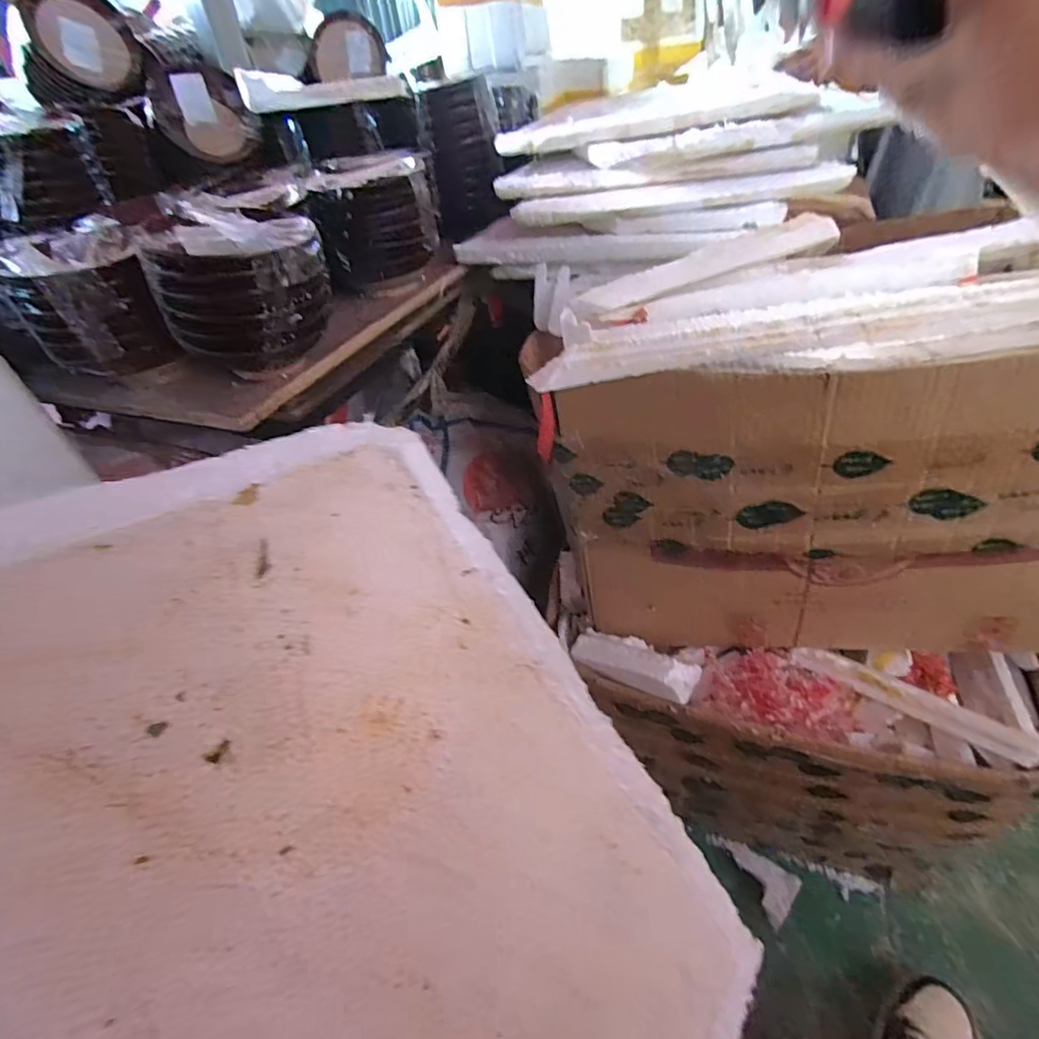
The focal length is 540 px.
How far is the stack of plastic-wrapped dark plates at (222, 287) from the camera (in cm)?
55.1
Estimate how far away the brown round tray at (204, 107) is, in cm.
89.8
